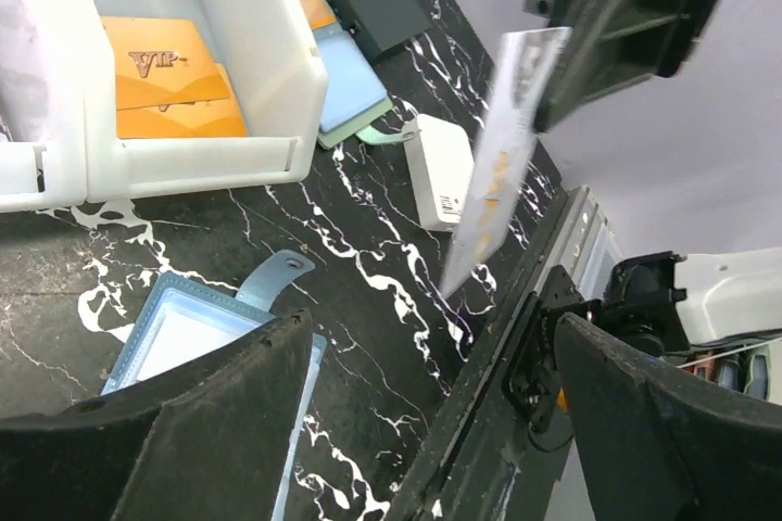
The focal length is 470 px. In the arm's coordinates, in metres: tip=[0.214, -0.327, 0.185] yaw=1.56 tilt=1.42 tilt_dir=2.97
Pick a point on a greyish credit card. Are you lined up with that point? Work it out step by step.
Greyish credit card: at (529, 48)
Spot straight below the gripper: (206, 397)
Error right in the image ~ 0.003 m
Error up in the image ~ 0.092 m
Image right, in the arm's axes = (cos(yaw), sin(yaw)) = (cos(1.56), sin(1.56)) = (0.011, 1.000)
Image up, in the arm's axes = (-sin(yaw), cos(yaw)) = (-1.000, 0.011)
Move = error right * image right + error up * image up = 0.003 * (0.011, 1.000) + 0.092 * (-1.000, 0.011) = (-0.092, 0.004) m
Goal = tip + move = (0.214, -0.327) + (-0.092, 0.004) = (0.122, -0.323) m
Distance to move = sqrt((-0.092)**2 + 0.004**2) = 0.092 m
Lined up (within 0.02 m)? 0.092 >= 0.02, so no
